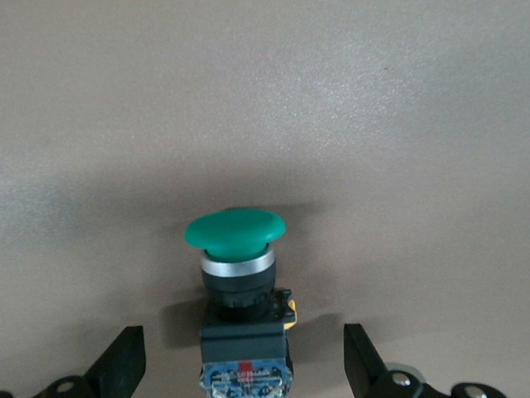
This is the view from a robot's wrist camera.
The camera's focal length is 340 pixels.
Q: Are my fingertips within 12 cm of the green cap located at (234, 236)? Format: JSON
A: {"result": true}
